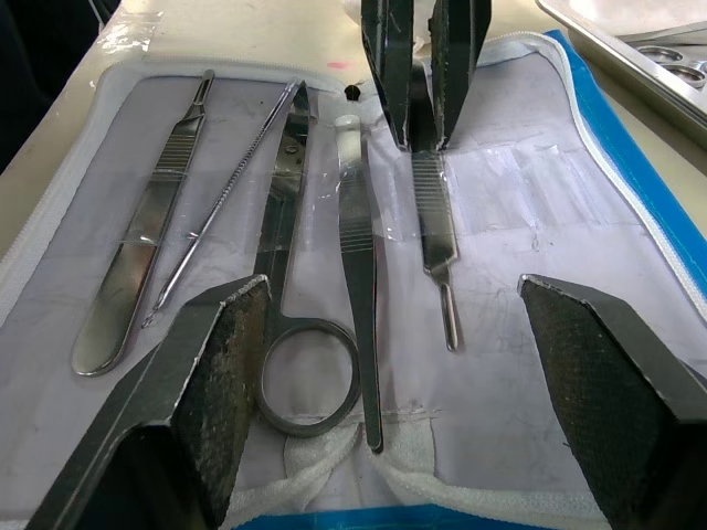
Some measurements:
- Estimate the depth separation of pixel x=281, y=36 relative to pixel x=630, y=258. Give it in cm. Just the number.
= 10.6
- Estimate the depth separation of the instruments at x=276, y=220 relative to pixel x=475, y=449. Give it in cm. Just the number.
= 3.5
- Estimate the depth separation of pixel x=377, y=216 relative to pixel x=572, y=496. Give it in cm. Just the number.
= 4.1
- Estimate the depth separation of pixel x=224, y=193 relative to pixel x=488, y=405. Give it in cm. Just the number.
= 3.4
